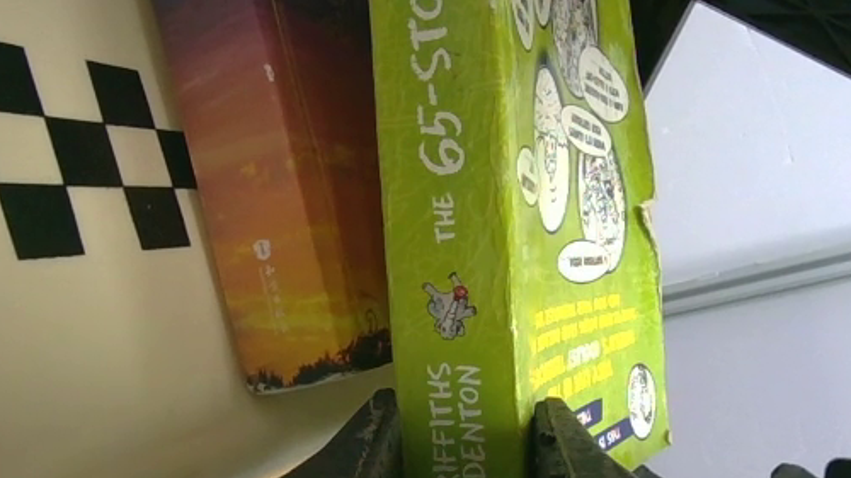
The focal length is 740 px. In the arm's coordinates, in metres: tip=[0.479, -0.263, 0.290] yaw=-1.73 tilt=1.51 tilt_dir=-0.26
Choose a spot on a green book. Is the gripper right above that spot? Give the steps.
Green book: at (518, 179)
Going straight down, the gripper lands at: (314, 448)
Offset right in the image ~ -0.034 m, ignoring height (the point only appears right of the landing spot because of the viewpoint)
Offset up in the image ~ 0.022 m
Image right, in the arm's axes = (cos(yaw), sin(yaw)) = (cos(-1.73), sin(-1.73)) = (-0.159, -0.987)
Image up, in the arm's axes = (-sin(yaw), cos(yaw)) = (0.987, -0.159)
Move = offset right * image right + offset up * image up = -0.034 * (-0.159, -0.987) + 0.022 * (0.987, -0.159) = (0.027, 0.030) m
Target = tip + move = (0.479, -0.263) + (0.027, 0.030) = (0.506, -0.233) m
Distance to move = sqrt(0.027**2 + 0.030**2) = 0.040 m
Lined up (within 0.02 m)? 0.040 >= 0.02, so no
